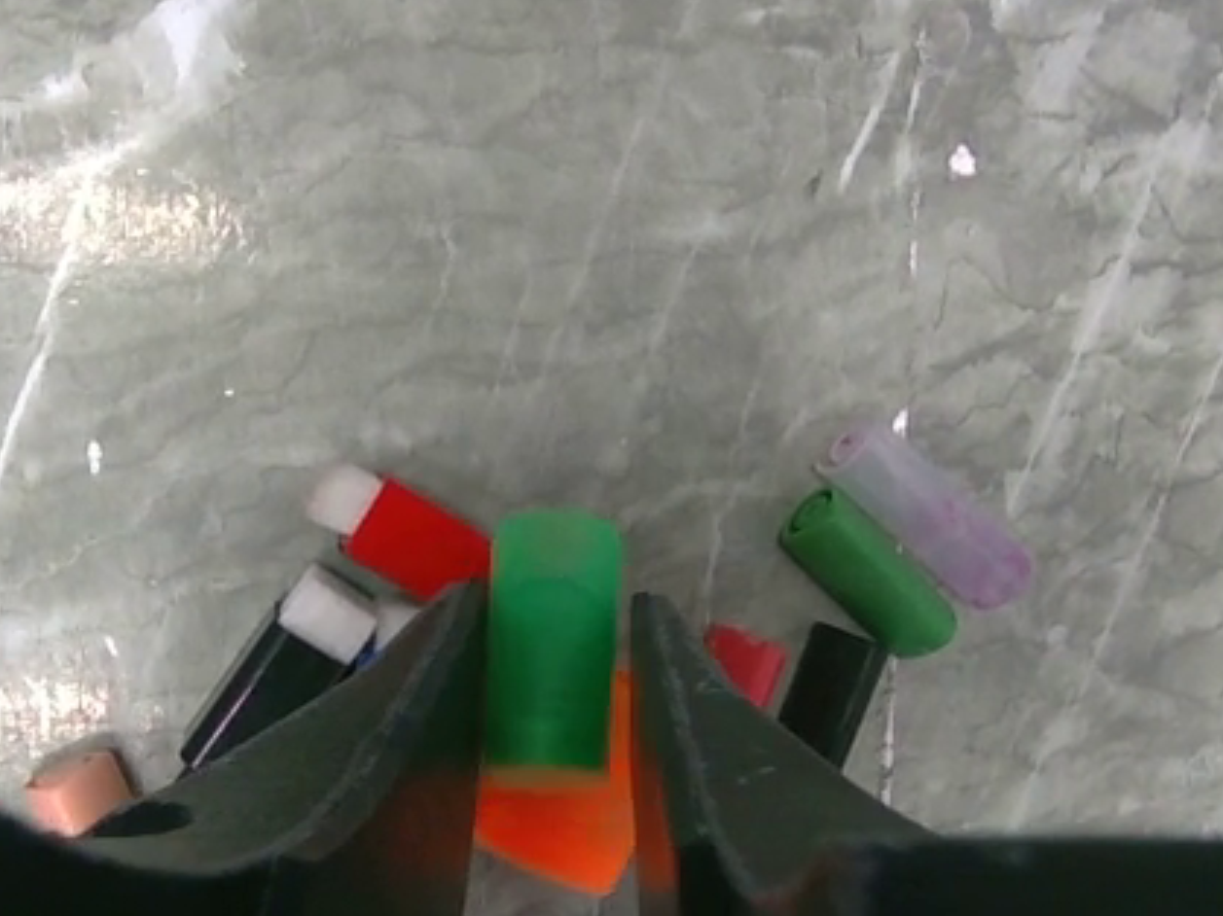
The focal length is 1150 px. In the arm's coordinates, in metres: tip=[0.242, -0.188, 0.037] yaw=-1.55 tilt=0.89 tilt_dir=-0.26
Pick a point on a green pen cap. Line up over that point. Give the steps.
Green pen cap: pixel (553, 649)
Spot straight below the gripper: (560, 615)
Offset right in the picture: about -0.007 m
Offset up in the picture: about 0.000 m
Picture right, in the arm's axes = (cos(yaw), sin(yaw)) = (cos(-1.55), sin(-1.55)) = (0.021, -1.000)
Picture up, in the arm's axes = (-sin(yaw), cos(yaw)) = (1.000, 0.021)
Move = offset right * picture right + offset up * picture up = -0.007 * (0.021, -1.000) + 0.000 * (1.000, 0.021) = (0.000, 0.007) m
Target = tip + move = (0.242, -0.188) + (0.000, 0.007) = (0.242, -0.181) m
Length of the move = sqrt(0.000^2 + 0.007^2) = 0.007 m
Lined up already (within 0.02 m)? 0.007 < 0.02, so yes
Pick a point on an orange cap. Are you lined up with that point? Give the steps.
Orange cap: pixel (553, 829)
Spot straight below the gripper: (560, 615)
Offset right in the picture: about 0.003 m
Offset up in the picture: about -0.034 m
Picture right, in the arm's axes = (cos(yaw), sin(yaw)) = (cos(-1.55), sin(-1.55)) = (0.021, -1.000)
Picture up, in the arm's axes = (-sin(yaw), cos(yaw)) = (1.000, 0.021)
Move = offset right * picture right + offset up * picture up = 0.003 * (0.021, -1.000) + (-0.034) * (1.000, 0.021) = (-0.034, -0.004) m
Target = tip + move = (0.242, -0.188) + (-0.034, -0.004) = (0.208, -0.192) m
Length of the move = sqrt((-0.034)^2 + (-0.004)^2) = 0.034 m
Lined up (within 0.02 m)? 0.034 >= 0.02, so no
